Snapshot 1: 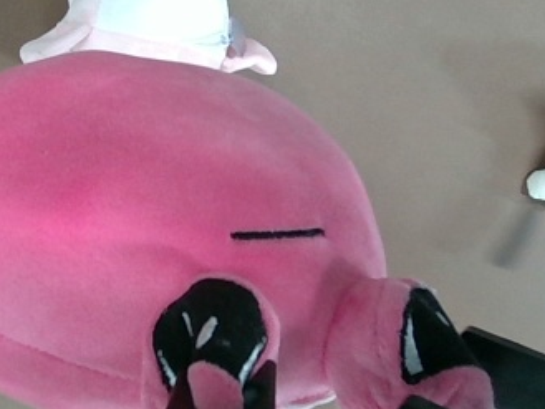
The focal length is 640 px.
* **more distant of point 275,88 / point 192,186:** point 275,88
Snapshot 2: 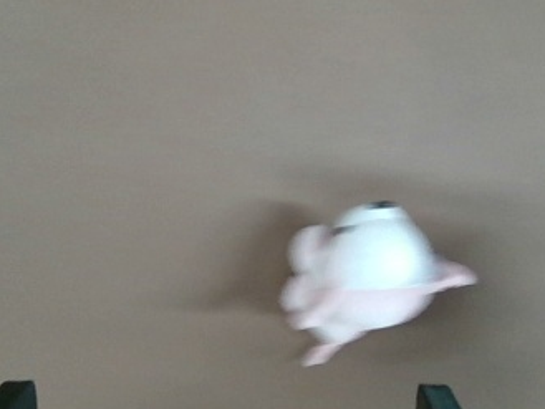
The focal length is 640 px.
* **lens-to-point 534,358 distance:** 80.1 centimetres
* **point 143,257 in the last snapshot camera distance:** 64.7 centimetres
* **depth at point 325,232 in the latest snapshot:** 68.8 centimetres
